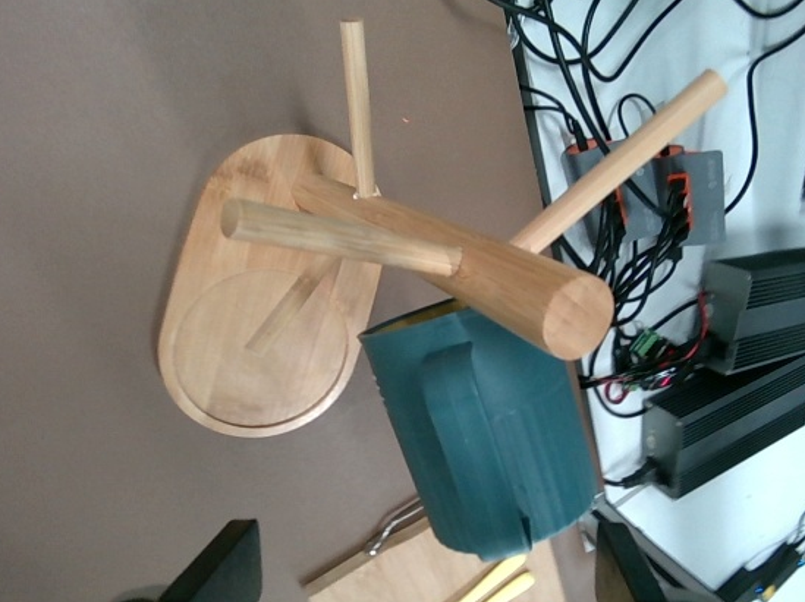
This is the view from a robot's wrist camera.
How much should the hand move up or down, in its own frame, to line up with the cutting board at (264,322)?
5.4 cm up.
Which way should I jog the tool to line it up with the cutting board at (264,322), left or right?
Left.
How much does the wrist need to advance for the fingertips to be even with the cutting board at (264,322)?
23.0 cm.
